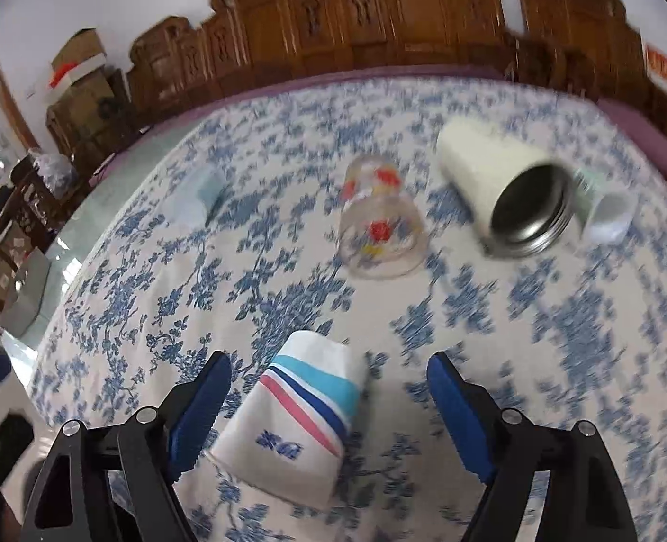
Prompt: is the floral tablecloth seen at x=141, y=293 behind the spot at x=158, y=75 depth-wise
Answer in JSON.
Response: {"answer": false}

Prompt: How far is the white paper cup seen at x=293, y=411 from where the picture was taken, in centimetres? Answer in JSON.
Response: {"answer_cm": 12.4}

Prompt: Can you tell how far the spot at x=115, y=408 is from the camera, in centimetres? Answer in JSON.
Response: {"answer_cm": 19.6}

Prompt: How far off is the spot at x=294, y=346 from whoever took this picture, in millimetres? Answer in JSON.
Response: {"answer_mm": 152}

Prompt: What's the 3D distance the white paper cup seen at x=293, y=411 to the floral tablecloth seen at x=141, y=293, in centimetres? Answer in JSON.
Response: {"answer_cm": 25.9}

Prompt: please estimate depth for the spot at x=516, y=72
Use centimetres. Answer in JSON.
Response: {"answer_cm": 69.9}

